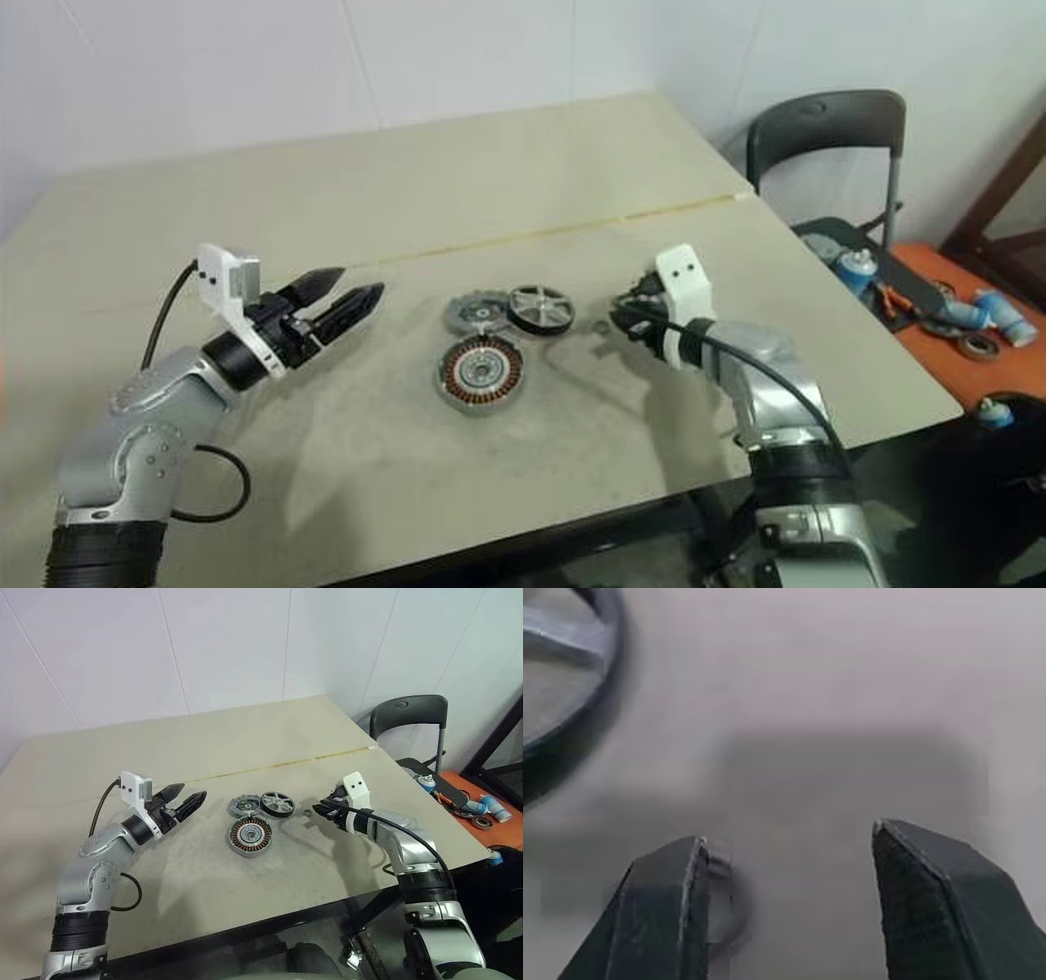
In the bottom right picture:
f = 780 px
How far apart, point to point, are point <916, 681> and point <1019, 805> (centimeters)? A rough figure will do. They're about 3 centimeters apart.
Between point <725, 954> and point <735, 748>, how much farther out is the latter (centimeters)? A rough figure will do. Point <735, 748> is 3 centimeters farther back.
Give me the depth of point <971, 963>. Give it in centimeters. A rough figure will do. About 7 centimeters from the camera.
